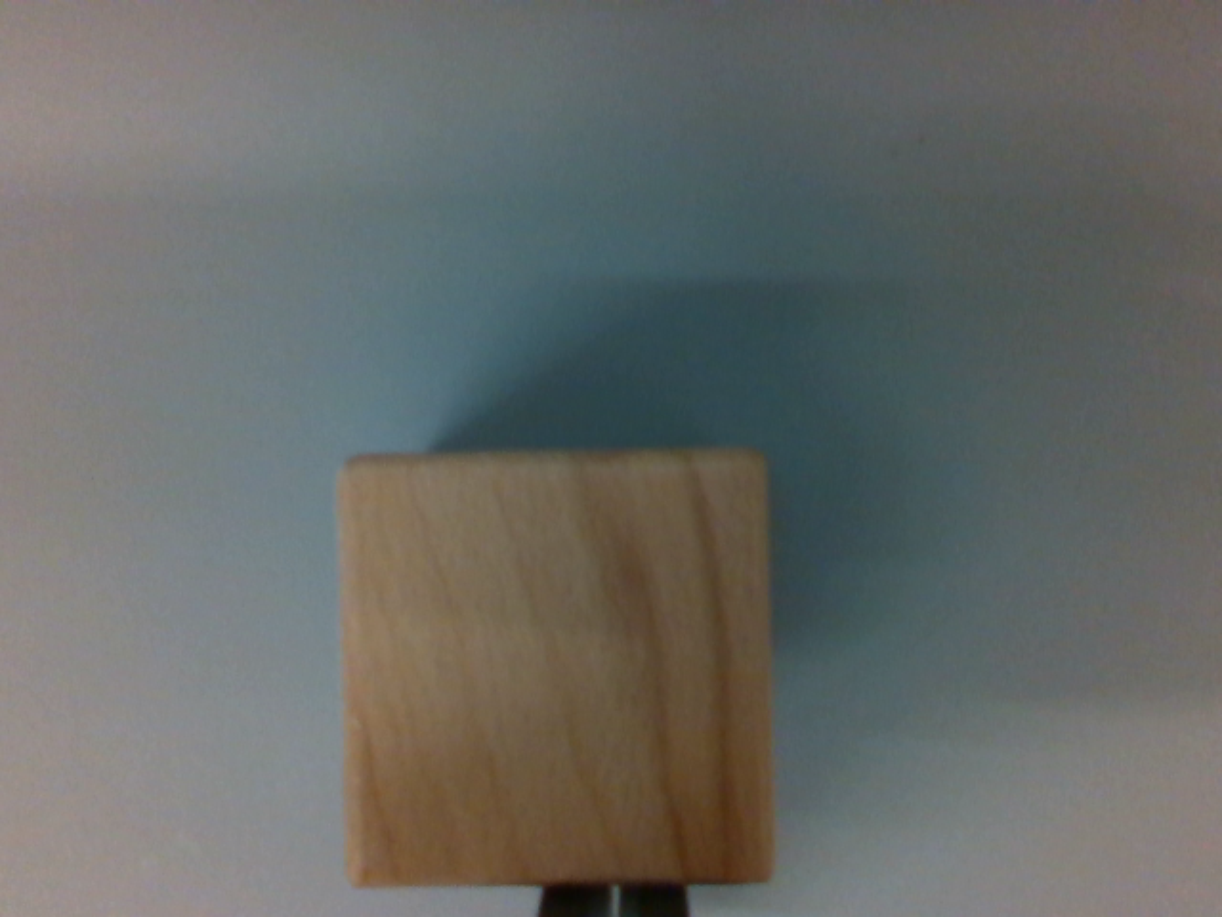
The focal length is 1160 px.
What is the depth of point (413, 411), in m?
0.160
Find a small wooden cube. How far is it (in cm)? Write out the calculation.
Position in the image: (558, 644)
Edges: (345, 672), (771, 664)
Span in pixels = √((771 - 345)² + (672 - 664)²) = 426 px
Real span ≈ 4.3 cm
Depth = focal length × real span / span in pixels = 1160 × 4.3 / 426 = 11.7 cm
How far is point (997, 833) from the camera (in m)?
0.163
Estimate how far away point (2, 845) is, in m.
0.162
